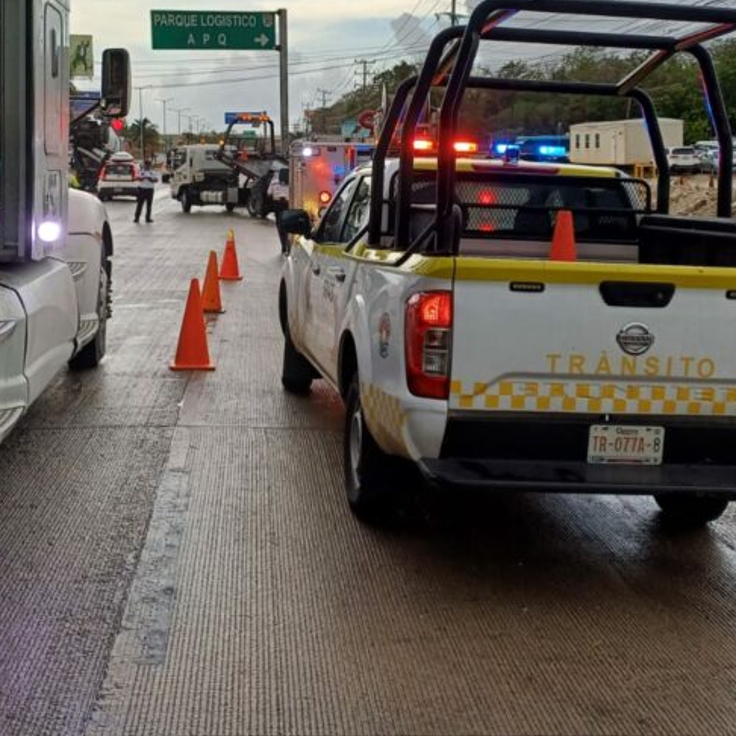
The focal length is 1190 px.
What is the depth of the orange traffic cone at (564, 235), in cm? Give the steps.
Endpoints: (564, 208), (564, 261)
Physical size ≈ 26.8 cm
Size in the image = 261 − 208 = 53 px
Distance = focal length × physical size ÷ size in the image = 1190 × 26.8 ÷ 53 = 601.7 cm
